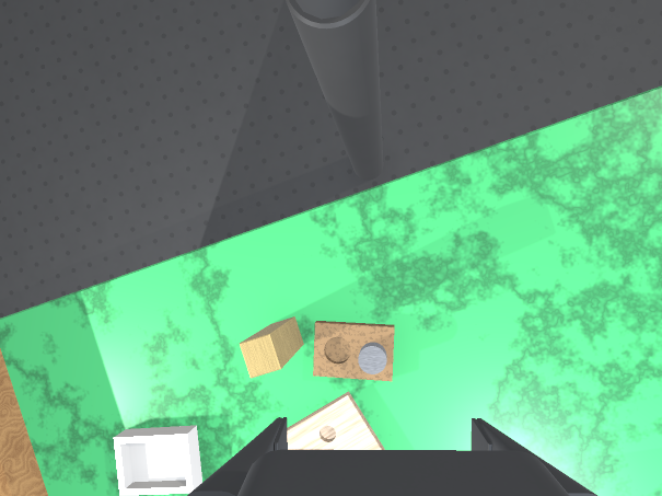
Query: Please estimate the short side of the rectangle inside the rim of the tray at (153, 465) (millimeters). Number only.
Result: 48
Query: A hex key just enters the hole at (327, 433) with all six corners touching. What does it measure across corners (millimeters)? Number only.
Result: 17
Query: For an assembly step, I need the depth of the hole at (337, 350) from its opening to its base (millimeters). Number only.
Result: 7
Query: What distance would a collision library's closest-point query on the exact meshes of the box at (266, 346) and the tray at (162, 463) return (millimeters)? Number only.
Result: 124
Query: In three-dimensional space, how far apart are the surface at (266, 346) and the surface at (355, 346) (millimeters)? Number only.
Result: 102
